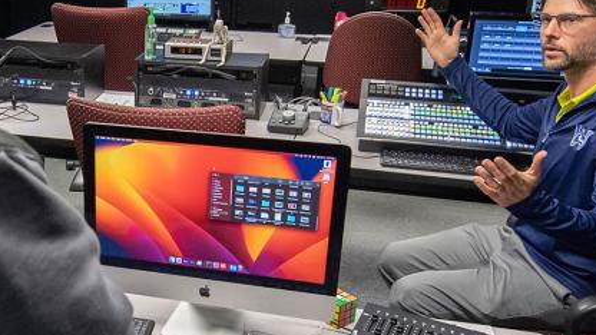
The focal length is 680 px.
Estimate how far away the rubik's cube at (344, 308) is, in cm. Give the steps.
Edge pixels: (348, 292), (339, 328)
True span ≈ 7.6 cm
Span in pixels = √((348 - 339)² + (328 - 292)²) = 37 px
Depth = focal length · true span / span in pixels = 680 · 7.6 / 37 = 139.7 cm
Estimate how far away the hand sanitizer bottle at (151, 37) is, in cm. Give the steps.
Edge pixels: (151, 10), (149, 59)
True span ≈ 19.2 cm
Span in pixels = √((151 - 149)² + (59 - 10)²) = 49 px
Depth = focal length · true span / span in pixels = 680 · 19.2 / 49 = 266.4 cm
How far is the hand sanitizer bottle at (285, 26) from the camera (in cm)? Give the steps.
Edge pixels: (286, 10), (286, 38)
True span ≈ 17.7 cm
Span in pixels = 38 - 10 = 28 px
Depth = focal length · true span / span in pixels = 680 · 17.7 / 28 = 429.9 cm
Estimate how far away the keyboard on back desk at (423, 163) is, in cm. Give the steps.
Edge pixels: (380, 157), (476, 165)
True span ≈ 32.6 cm
Span in pixels = √((476 - 380)² + (165 - 157)²) = 96 px
Depth = focal length · true span / span in pixels = 680 · 32.6 / 96 = 230.9 cm
